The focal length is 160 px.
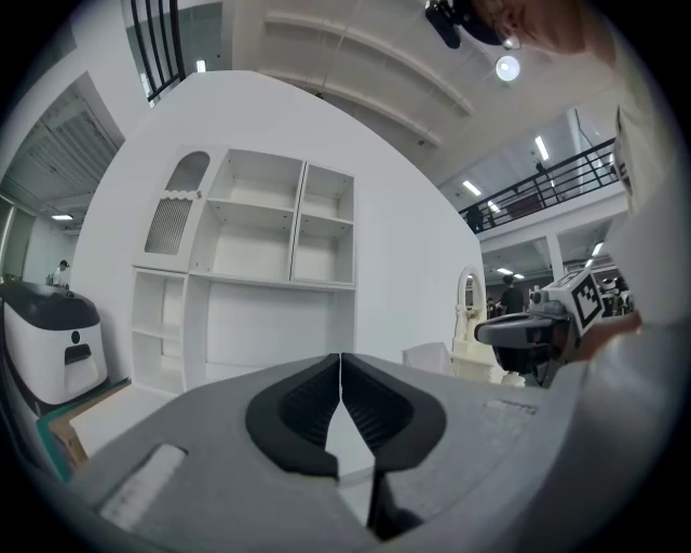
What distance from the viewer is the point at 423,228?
1.36 metres

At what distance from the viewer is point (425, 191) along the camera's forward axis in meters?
1.51

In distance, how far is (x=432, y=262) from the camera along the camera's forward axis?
1.33 meters

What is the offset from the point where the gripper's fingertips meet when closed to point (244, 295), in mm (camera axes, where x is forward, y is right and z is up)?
(660, -518, -55)

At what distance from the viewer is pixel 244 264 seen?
2.576 feet

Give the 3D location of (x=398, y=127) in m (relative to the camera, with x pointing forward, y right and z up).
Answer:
(3.759, 1.681, 4.400)

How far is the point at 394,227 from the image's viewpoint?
1.22m

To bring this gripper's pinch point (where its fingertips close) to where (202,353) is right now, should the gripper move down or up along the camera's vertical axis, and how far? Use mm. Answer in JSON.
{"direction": "down", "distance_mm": 327}

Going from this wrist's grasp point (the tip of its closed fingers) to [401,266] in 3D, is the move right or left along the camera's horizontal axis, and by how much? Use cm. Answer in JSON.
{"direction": "right", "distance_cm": 42.7}

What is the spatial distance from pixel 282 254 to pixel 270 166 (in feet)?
1.64

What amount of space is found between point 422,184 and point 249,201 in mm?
1652

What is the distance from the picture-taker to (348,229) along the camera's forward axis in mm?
837

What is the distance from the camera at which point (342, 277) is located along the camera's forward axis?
0.84m

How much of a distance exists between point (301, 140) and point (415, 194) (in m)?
1.12

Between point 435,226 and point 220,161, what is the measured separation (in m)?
1.74

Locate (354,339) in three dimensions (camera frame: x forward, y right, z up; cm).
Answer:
(69.1, 5.3, -28.9)

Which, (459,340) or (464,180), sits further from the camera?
(464,180)

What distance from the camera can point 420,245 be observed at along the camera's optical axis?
130.4cm

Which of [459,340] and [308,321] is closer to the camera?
[308,321]

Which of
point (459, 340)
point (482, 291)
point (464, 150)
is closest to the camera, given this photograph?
point (459, 340)

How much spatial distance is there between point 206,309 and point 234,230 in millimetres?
441

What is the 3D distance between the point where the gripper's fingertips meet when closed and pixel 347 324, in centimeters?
68.3

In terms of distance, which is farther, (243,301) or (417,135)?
(417,135)

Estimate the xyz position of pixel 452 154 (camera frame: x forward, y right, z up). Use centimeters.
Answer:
(394.4, 353.8, 385.2)

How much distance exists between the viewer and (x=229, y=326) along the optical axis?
2.341ft

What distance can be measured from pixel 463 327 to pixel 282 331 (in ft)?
5.30

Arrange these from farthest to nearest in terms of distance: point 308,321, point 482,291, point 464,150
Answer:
point 464,150 > point 482,291 > point 308,321
